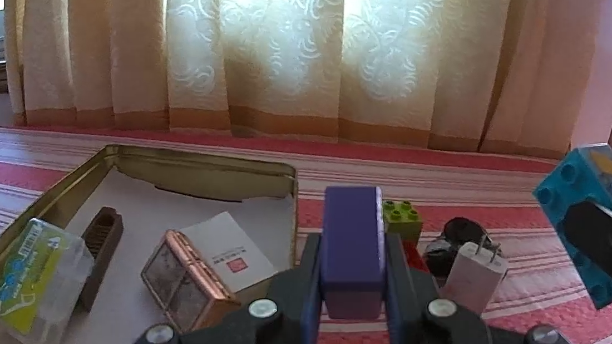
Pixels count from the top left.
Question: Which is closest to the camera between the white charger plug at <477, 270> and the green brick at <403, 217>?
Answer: the white charger plug

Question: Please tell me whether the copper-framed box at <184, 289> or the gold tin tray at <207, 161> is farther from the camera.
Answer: the gold tin tray

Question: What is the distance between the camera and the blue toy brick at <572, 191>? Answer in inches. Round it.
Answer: about 5 inches

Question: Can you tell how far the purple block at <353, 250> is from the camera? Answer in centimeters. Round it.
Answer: about 10 centimeters

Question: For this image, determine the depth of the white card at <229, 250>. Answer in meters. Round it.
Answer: about 0.20 meters

